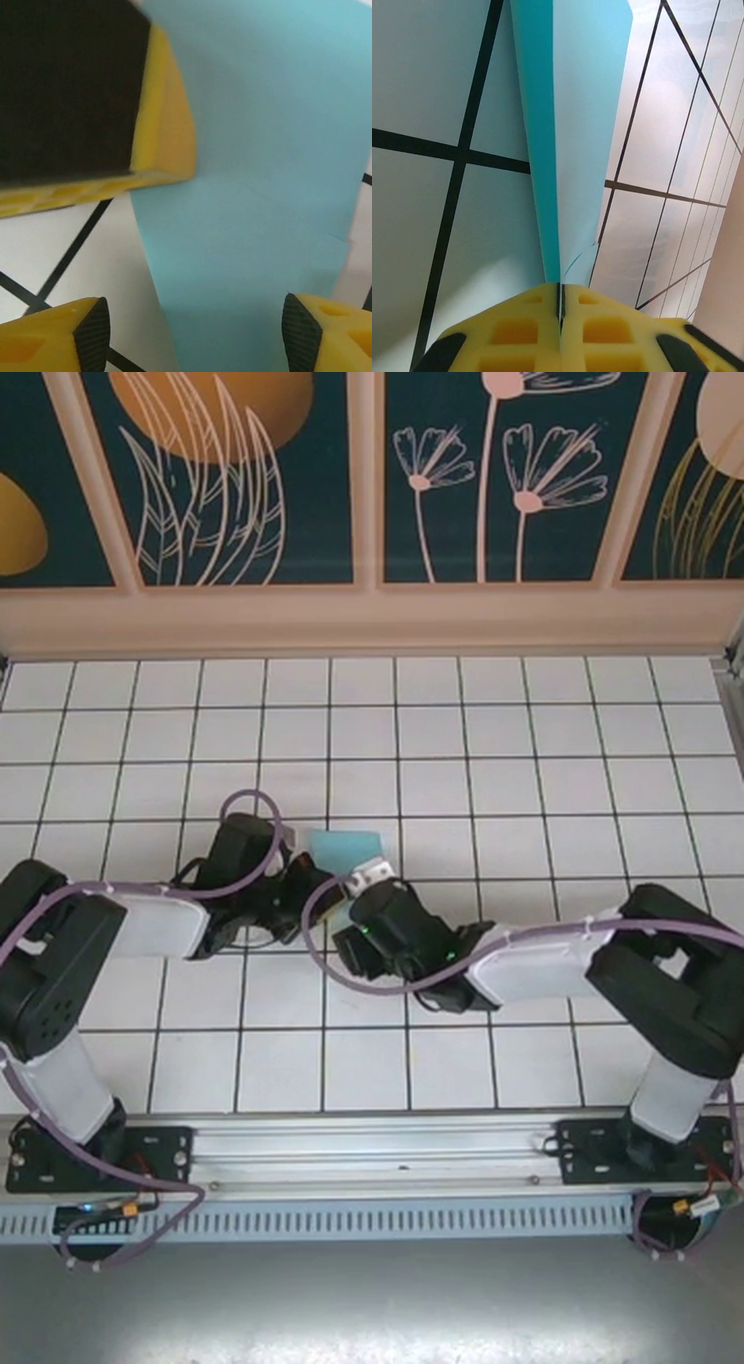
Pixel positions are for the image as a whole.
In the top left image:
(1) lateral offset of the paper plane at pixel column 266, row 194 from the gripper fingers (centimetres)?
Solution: 2.7 centimetres to the right or so.
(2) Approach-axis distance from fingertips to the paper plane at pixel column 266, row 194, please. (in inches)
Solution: It's 1.8 inches.
